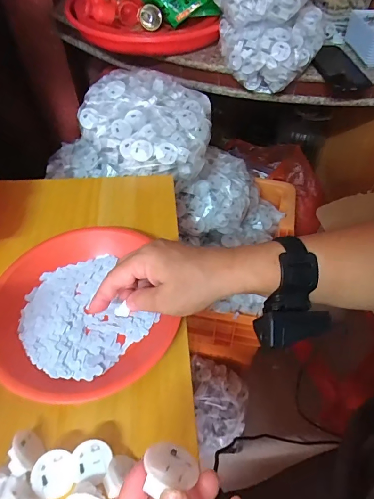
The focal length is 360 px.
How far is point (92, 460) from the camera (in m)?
0.281
